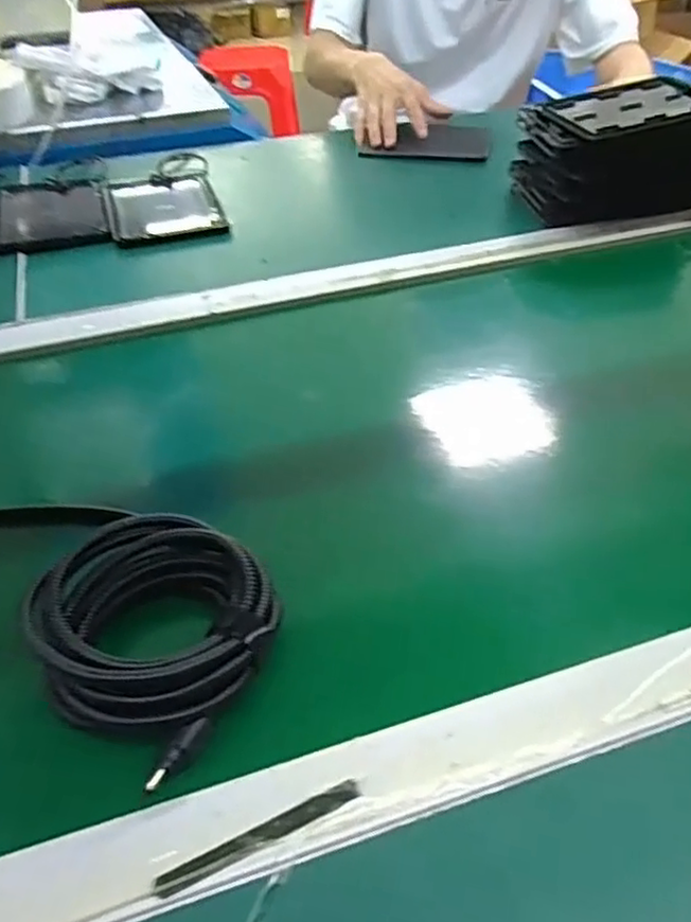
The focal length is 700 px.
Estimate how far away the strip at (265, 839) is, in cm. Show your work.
Opposite edges: (152, 893), (358, 786)
Actual span ≈ 9.8 cm
Span in pixels = √((358 − 152)² + (893 − 786)²) = 232 px
Depth = focal length × actual span ÷ span in pixels = 700 × 9.8 ÷ 232 = 29.6 cm
